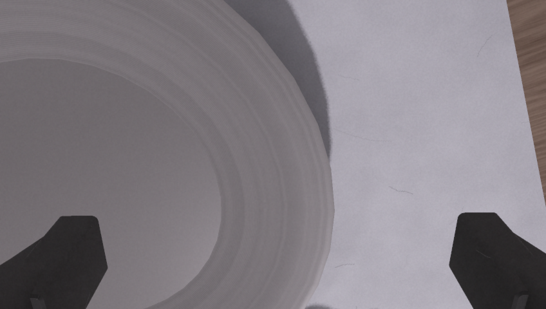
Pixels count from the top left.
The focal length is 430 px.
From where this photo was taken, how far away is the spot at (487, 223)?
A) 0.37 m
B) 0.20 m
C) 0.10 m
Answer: C
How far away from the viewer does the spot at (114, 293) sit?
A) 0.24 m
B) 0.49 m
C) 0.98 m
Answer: A
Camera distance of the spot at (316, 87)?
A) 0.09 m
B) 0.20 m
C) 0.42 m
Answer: B
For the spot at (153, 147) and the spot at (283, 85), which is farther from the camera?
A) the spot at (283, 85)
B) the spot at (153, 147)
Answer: B
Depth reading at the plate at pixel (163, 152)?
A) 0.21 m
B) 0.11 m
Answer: A
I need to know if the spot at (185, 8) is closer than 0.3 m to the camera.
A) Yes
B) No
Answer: A
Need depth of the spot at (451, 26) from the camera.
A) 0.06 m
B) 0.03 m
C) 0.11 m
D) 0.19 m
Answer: D
